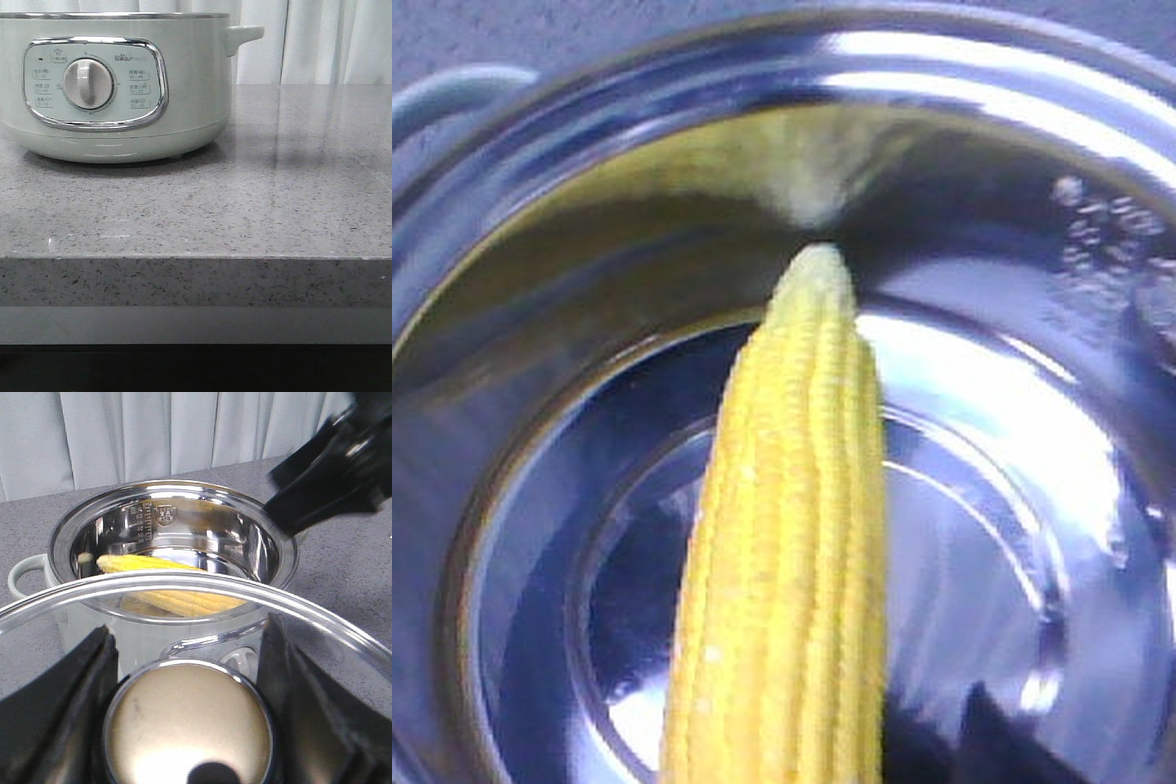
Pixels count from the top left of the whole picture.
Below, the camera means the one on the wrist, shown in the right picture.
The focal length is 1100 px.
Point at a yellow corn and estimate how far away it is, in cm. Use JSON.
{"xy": [789, 607], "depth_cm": 23.4}
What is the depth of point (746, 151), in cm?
28.3
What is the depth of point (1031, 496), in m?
0.29
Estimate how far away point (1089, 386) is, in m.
0.29
